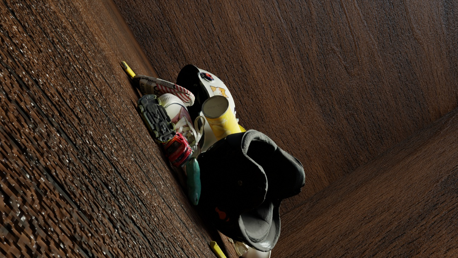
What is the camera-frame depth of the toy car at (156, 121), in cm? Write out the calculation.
Edges: (143, 95), (168, 140)
Real size across the line of sight: about 10.5 cm
Apparent size = sqrt((168 - 143)^2 + (140 - 95)^2) = 51 px
Focal length: about 330 px
Depth = focal length * real size / apparent size = 330 * 10.5 / 51 = 67.9 cm
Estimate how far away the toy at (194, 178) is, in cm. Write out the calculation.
Edges: (192, 157), (195, 205)
Real size across the line of sight: about 9.9 cm
Apparent size = sqrt((195 - 192)^2 + (205 - 157)^2) = 48 px
Depth = focal length * real size / apparent size = 330 * 9.9 / 48 = 68.1 cm
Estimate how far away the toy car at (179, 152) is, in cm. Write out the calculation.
Edges: (187, 141), (168, 159)
Real size across the line of sight: about 5.6 cm
Apparent size = sqrt((187 - 168)^2 + (159 - 141)^2) = 26 px
Depth = focal length * real size / apparent size = 330 * 5.6 / 26 = 71.1 cm
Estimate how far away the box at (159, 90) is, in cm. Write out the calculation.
Edges: (132, 80), (194, 97)
Real size across the line of sight: about 16.1 cm
Apparent size = sqrt((194 - 132)^2 + (97 - 80)^2) = 64 px
Depth = focal length * real size / apparent size = 330 * 16.1 / 64 = 83.0 cm
